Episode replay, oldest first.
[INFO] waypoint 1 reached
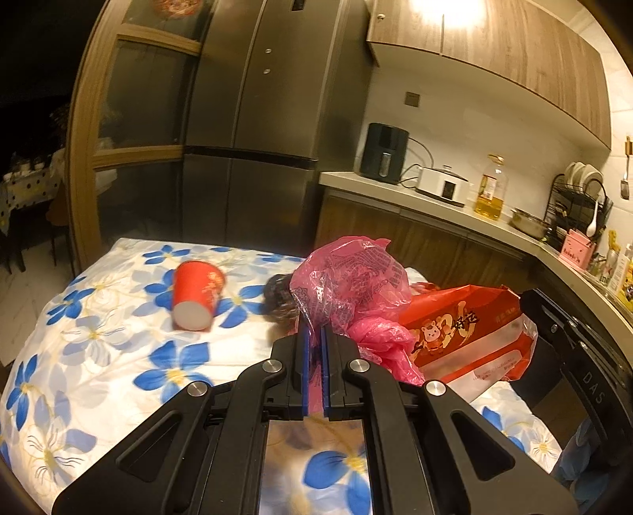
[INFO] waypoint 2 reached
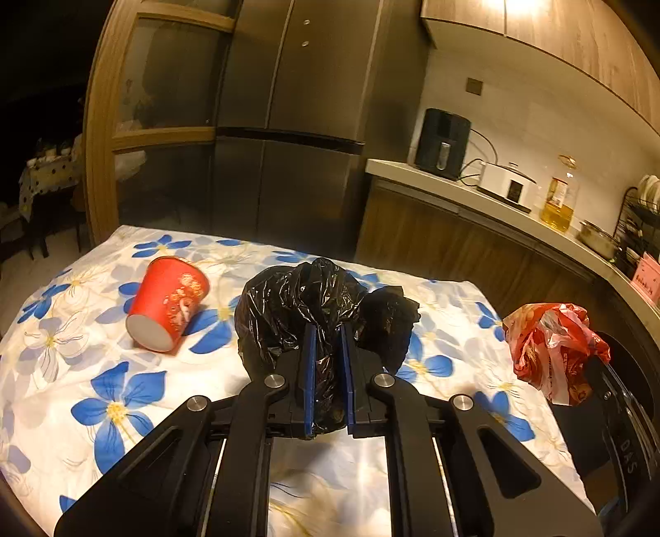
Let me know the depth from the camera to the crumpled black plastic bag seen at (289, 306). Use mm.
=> 120
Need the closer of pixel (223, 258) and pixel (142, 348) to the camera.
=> pixel (142, 348)
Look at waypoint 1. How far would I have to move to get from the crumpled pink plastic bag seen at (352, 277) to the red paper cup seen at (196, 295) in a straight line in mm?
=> 215
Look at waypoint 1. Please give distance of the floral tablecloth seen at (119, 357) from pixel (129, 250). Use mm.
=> 316
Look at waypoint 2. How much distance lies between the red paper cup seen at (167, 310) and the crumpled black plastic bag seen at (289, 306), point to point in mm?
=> 139
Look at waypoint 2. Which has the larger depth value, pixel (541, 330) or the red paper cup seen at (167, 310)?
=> red paper cup seen at (167, 310)
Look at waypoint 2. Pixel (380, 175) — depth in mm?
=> 798
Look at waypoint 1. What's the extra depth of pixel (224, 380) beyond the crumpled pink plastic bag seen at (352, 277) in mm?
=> 96
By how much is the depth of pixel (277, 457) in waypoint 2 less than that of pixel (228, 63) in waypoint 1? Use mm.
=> 631
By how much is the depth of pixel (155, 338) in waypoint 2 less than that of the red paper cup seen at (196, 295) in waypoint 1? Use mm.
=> 82
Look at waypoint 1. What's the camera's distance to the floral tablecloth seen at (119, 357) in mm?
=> 192
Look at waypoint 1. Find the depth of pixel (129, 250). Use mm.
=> 418
